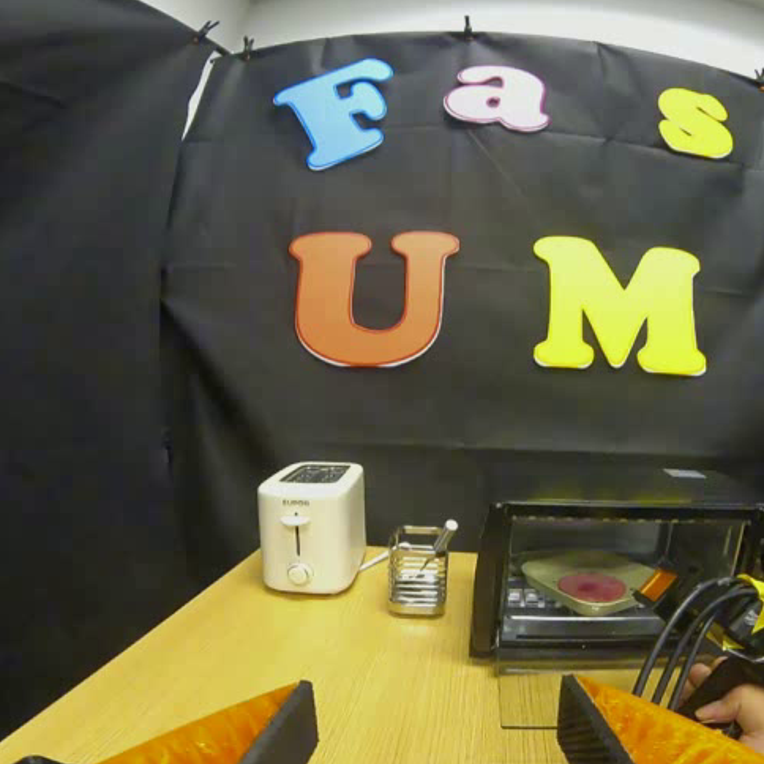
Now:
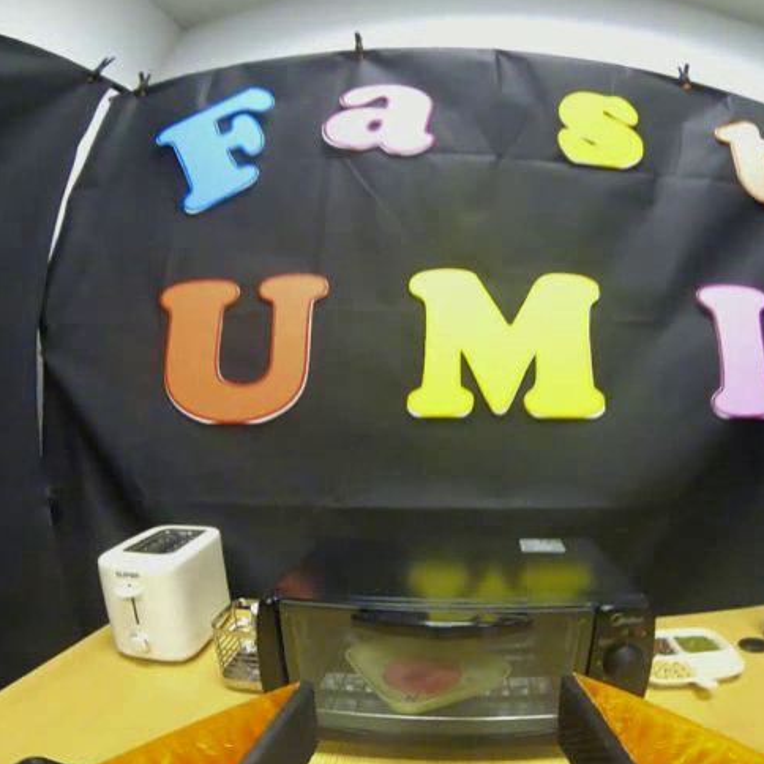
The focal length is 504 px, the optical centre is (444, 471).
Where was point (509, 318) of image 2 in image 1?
[623, 283]
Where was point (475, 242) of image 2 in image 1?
[591, 214]
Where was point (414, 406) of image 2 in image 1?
[540, 356]
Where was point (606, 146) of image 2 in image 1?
[701, 137]
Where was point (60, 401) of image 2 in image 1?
[180, 343]
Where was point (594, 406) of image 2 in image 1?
[697, 365]
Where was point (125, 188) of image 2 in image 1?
[240, 143]
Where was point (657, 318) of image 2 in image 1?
[748, 292]
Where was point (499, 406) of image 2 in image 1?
[616, 360]
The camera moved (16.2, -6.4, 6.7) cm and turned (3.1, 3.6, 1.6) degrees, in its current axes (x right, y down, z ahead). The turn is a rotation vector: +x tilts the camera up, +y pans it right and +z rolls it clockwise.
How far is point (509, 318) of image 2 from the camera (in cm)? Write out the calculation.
Same point in image 1: (623, 283)
Lens distortion: too large to triangulate
Depth by eye ≈ 82.8 cm
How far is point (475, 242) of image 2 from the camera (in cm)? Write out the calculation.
Same point in image 1: (591, 214)
Lens distortion: too large to triangulate
Depth by eye ≈ 81.4 cm
